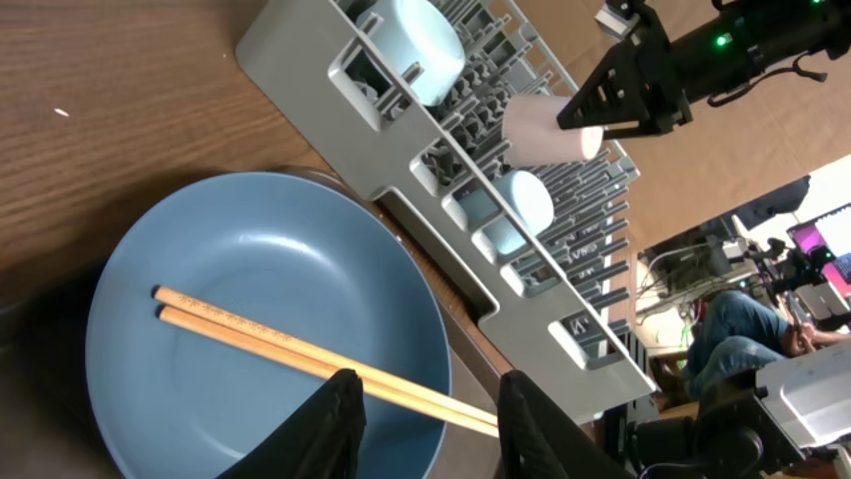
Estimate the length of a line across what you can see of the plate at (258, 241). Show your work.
True size ~ 19.2 cm
Edge pixels: (86, 372), (410, 257)
Size in pixels = sqrt((410 - 86)**2 + (372 - 257)**2) = 344 px
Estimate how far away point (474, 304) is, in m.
0.408
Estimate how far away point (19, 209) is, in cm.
20.9
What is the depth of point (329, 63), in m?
0.330
